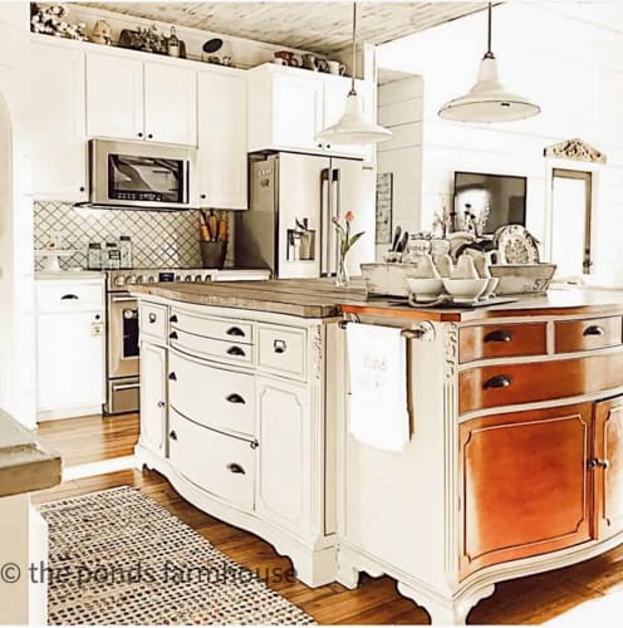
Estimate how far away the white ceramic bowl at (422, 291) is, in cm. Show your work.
Edge pixels: (407, 289), (443, 289)
Real size ≈ 11.0 cm
Apparent size = 443 - 407 = 36 px
Focal length ≈ 740 px
Depth = focal length · real size / apparent size = 740 · 11.0 / 36 = 226.1 cm
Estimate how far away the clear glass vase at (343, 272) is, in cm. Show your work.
Edge pixels: (342, 255), (342, 286)
Real size ≈ 14.0 cm
Apparent size = 286 - 255 = 31 px
Depth = focal length · real size / apparent size = 740 · 14.0 / 31 = 334.2 cm
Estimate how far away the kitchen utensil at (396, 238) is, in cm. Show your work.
Edge pixels: (399, 225), (393, 251)
Real size ≈ 10.6 cm
Apparent size = √((399 - 393)² + (251 - 225)²) = 27 px
Depth = focal length · real size / apparent size = 740 · 10.6 / 27 = 290.5 cm
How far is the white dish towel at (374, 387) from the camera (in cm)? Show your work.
Edge pixels: (378, 325), (380, 449)
Real size ≈ 38.7 cm
Apparent size = √((380 - 378)² + (449 - 325)²) = 124 px
Depth = focal length · real size / apparent size = 740 · 38.7 / 124 = 231.0 cm
